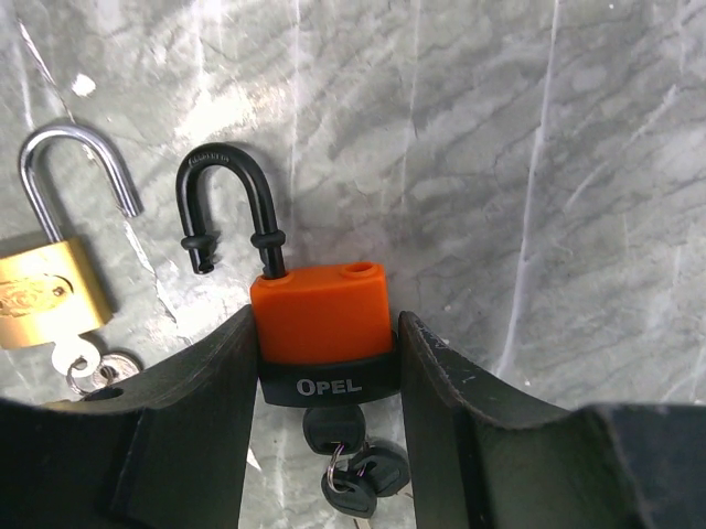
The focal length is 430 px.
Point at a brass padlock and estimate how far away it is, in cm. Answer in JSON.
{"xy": [52, 298], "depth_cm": 14.1}
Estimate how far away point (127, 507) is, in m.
0.060
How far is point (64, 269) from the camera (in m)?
0.139
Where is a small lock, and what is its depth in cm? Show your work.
Location: (322, 316)
Edge pixels: (219, 143), (362, 402)
Size in pixels = √((362 − 219)² + (402 − 143)²) = 296 px
Actual size ≈ 8.8 cm
Distance = focal length × actual size / size in pixels = 430 × 8.8 / 296 = 12.8 cm
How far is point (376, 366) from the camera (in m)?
0.131
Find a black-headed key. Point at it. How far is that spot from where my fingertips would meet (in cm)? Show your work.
Where the fingertips would meet: at (334, 318), depth ≈ 14.9 cm
Black-headed key: at (383, 467), depth ≈ 16.5 cm
Forward = object depth − fingertip depth = 16.5 − 14.9 = 1.6 cm
Right of the fingertips ≈ 1.8 cm
Down from the fingertips ≈ 5.9 cm
Total distance = √(forward² + right² + down²) = √(1.6² + 1.8² + 5.9²) = 6.4 cm
